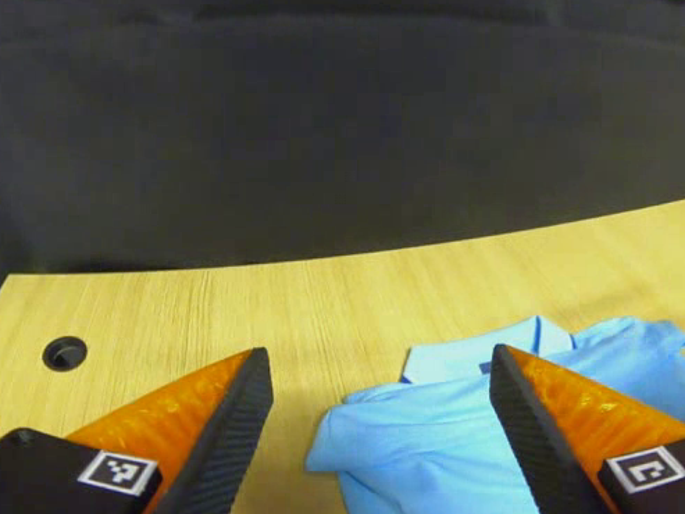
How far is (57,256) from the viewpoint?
48.2 cm

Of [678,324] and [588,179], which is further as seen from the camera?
[588,179]

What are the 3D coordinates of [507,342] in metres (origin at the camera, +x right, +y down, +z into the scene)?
(0.159, 0.101, 0.411)

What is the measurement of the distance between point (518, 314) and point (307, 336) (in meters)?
0.221

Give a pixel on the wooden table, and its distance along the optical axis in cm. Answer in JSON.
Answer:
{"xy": [324, 310], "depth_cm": 47.1}

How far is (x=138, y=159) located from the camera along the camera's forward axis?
394mm

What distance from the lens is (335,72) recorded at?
350 mm

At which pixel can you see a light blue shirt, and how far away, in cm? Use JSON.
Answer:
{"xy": [449, 468], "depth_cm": 30.1}

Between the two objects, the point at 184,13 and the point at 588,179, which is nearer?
the point at 184,13

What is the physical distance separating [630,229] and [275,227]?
1.624 ft

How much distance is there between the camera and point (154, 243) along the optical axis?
482mm

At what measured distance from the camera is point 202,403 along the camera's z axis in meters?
0.116

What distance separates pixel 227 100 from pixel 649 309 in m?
0.517

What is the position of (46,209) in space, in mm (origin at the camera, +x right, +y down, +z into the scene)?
(-339, -44, 426)

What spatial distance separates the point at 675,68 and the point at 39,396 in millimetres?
799

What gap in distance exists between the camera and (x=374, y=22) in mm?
317

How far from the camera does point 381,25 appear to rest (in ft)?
1.048

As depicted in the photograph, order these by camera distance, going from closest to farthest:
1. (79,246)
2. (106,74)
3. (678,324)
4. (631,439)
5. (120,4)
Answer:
(631,439)
(120,4)
(106,74)
(678,324)
(79,246)

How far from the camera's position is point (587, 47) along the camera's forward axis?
341mm
